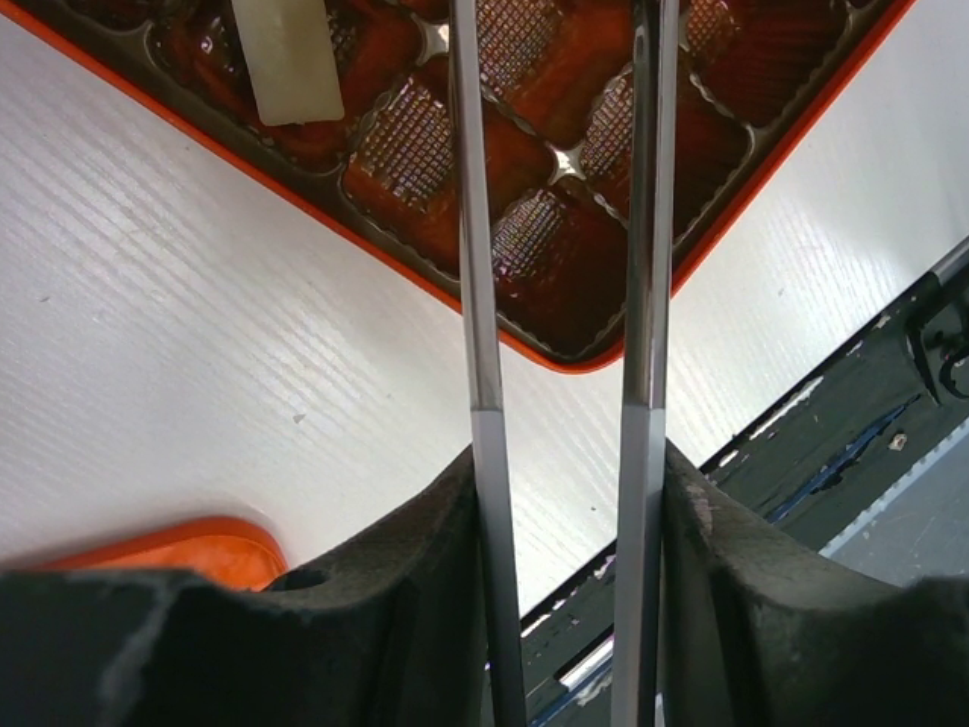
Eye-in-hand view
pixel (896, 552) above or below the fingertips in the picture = below
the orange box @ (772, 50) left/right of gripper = right
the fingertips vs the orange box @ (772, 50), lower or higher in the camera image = lower
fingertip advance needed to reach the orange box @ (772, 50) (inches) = 4.6
